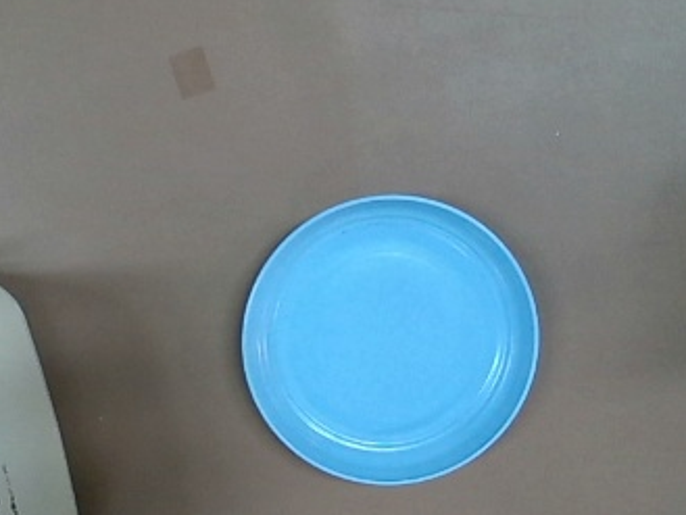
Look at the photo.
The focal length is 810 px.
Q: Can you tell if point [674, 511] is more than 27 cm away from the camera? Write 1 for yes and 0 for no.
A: 1
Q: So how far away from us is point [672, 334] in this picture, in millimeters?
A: 585
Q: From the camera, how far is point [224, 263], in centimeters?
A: 55.7
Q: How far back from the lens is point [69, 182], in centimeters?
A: 54.4
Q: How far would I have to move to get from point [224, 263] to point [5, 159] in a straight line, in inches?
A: 6.6
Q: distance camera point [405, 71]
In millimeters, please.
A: 556
